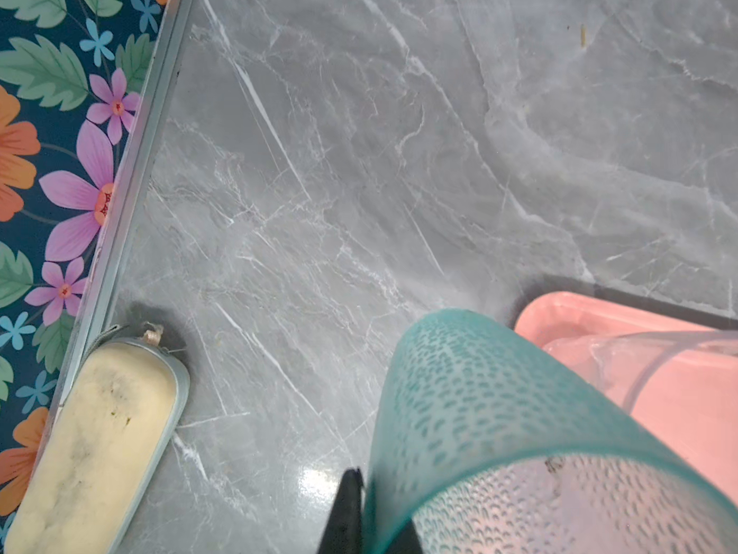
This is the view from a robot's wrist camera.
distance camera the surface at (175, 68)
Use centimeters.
32.6
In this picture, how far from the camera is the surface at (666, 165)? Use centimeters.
26.8
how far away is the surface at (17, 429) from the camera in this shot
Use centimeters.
34.1
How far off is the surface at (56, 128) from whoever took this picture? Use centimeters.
31.1
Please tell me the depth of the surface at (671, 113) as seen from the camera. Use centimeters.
27.1
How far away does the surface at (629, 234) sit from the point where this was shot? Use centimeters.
26.7
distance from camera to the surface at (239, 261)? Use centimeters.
30.4
